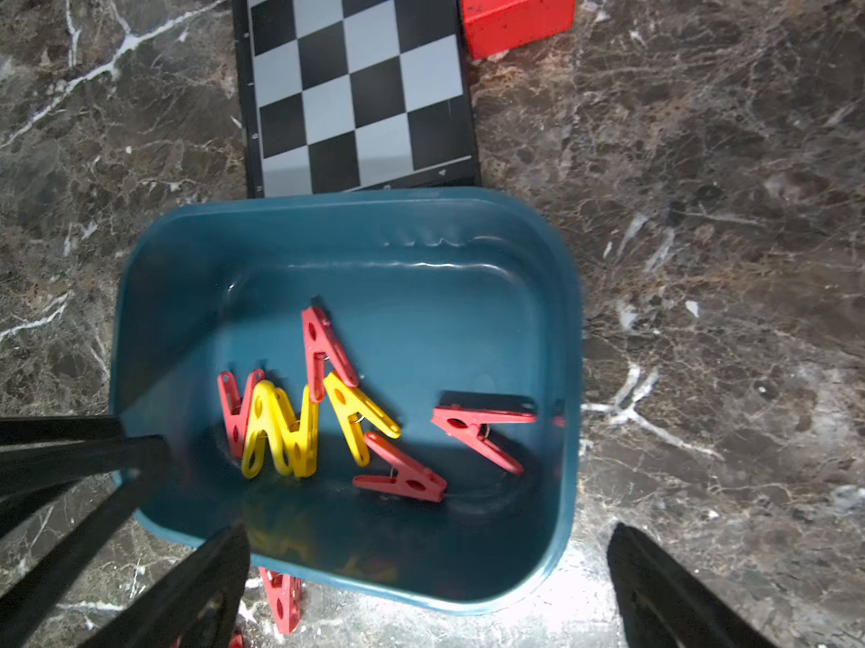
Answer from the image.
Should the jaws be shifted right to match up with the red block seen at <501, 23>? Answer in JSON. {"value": true}
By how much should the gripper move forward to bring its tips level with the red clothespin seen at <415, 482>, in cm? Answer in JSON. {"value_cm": 9.2}
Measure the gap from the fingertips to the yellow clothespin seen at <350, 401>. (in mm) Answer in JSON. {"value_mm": 135}
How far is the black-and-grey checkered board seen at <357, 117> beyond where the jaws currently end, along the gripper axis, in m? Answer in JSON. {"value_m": 0.178}
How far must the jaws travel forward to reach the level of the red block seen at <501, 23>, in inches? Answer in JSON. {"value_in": 7.3}
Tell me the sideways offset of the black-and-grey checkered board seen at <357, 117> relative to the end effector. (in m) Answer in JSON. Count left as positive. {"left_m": 0.041}
